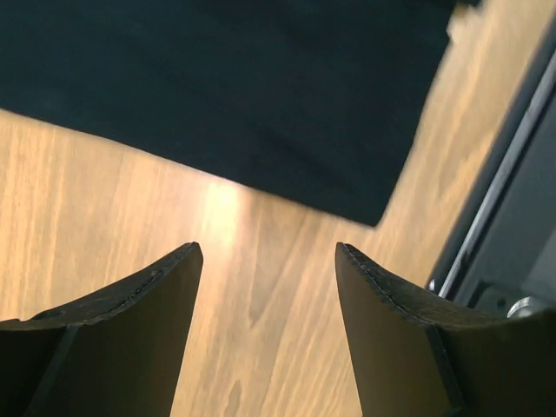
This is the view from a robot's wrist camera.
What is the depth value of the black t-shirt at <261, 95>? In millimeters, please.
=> 210 mm.
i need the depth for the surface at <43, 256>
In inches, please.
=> 9.6 in.
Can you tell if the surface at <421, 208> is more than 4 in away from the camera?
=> Yes.
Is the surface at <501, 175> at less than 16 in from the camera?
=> Yes.
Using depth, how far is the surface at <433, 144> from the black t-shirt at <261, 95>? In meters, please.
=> 0.111 m.
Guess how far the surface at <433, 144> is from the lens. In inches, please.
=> 8.3 in.
